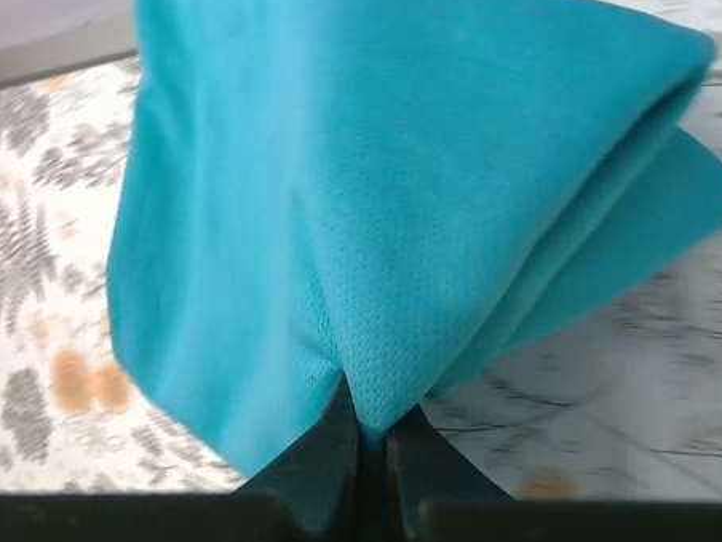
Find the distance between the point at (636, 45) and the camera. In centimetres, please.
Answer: 15.4 cm.
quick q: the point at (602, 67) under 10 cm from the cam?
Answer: Nope.
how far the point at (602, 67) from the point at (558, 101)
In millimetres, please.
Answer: 15 mm.
